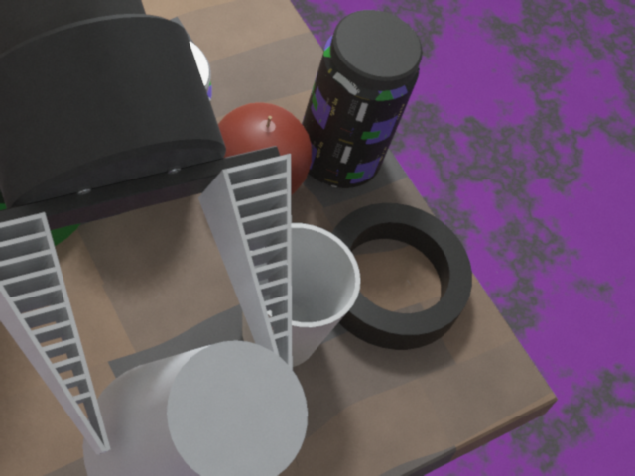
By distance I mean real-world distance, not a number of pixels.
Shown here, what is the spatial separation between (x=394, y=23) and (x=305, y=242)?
168 millimetres

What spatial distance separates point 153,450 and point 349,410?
444 mm

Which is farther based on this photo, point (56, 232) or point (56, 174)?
point (56, 232)

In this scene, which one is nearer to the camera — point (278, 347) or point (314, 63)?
point (278, 347)

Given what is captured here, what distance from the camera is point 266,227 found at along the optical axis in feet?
1.516

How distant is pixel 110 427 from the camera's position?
0.426m

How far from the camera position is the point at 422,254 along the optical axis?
2.957ft

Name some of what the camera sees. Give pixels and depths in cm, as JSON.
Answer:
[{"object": "cup", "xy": [202, 416], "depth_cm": 37.7}]

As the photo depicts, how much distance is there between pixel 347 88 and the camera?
0.819 meters

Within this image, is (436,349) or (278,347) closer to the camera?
(278,347)

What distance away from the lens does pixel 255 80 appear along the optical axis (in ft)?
3.140

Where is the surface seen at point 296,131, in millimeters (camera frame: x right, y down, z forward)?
(-15, -77, 857)

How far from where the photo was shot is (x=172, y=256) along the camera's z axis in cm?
85.8

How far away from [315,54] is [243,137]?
170 mm

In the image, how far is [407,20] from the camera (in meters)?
2.014

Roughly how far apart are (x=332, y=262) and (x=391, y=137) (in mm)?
128

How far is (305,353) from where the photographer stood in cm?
80.8

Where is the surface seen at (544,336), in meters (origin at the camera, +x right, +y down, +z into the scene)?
(0.331, 0.144, 1.738)
